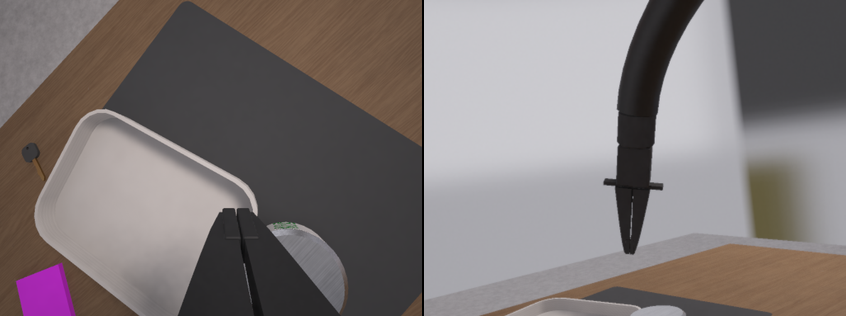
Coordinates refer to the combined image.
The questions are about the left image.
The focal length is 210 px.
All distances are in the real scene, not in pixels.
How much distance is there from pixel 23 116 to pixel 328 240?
400mm

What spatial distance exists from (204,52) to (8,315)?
1.312 ft

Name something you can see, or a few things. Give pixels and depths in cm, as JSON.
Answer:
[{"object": "tray", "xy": [134, 210], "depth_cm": 24.2}, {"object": "tile", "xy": [46, 297], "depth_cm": 25.6}, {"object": "key", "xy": [32, 156], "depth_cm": 27.9}]

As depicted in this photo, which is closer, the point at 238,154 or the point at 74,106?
the point at 238,154

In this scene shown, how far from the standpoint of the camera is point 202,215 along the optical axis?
225 mm

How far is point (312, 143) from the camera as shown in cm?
20.9

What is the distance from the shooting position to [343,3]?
213mm

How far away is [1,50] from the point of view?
61.88 inches

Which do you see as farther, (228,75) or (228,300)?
(228,75)

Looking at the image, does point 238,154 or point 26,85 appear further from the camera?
point 26,85

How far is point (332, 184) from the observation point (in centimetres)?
20.2

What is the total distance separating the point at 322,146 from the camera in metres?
0.207

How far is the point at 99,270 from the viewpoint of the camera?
0.761ft

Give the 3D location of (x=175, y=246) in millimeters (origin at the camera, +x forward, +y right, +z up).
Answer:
(229, -38, -95)

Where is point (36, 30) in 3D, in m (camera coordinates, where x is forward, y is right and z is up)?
(1.517, -1.234, 0.898)

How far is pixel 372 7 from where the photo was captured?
0.207 metres

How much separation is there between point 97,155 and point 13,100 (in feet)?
5.912

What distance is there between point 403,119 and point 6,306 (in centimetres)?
49.4
